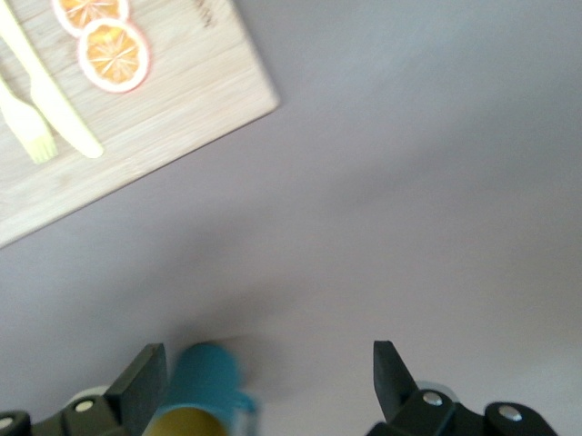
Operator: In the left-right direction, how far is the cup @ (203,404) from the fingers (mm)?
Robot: left 64
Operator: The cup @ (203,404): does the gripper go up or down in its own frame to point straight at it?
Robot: down
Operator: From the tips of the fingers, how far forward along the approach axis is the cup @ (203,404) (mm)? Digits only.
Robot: 120
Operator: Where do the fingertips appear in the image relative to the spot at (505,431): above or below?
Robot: above
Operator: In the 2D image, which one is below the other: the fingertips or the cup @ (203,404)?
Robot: the cup @ (203,404)
